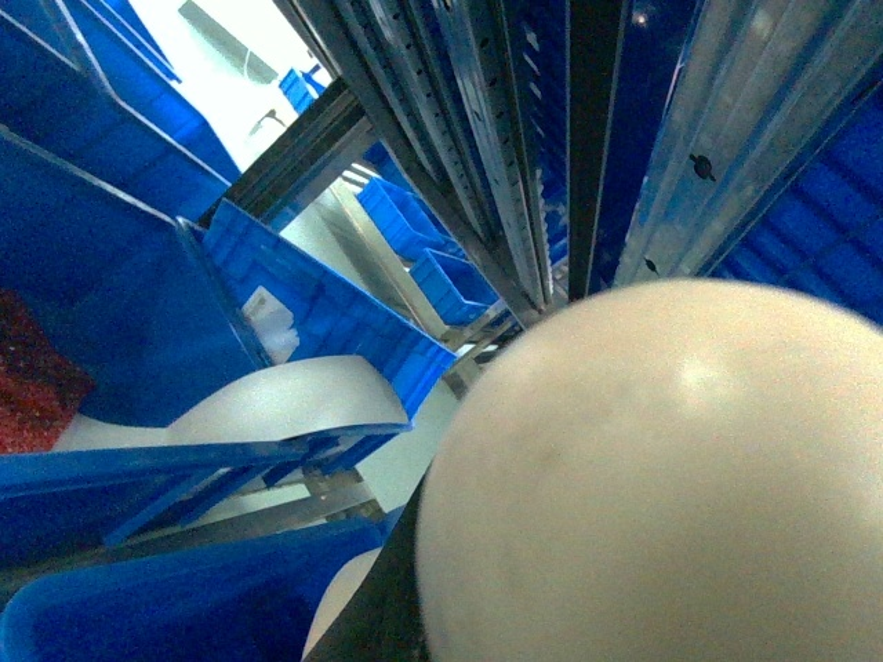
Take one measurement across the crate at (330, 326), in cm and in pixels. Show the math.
Actual size ~ 36.2 cm
Endpoints: (203, 242), (428, 392)
Size in the image = sqrt((428 - 203)**2 + (392 - 242)**2) = 270 px
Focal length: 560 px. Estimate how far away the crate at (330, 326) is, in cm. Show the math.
Distance = focal length * actual size / size in the image = 560 * 36.2 / 270 = 75.1 cm
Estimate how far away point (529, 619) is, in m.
0.056
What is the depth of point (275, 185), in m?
0.865
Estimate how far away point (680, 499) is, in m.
0.055
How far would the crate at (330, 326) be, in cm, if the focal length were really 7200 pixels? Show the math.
Distance = focal length * actual size / size in the image = 7200 * 36.2 / 270 = 965.3 cm
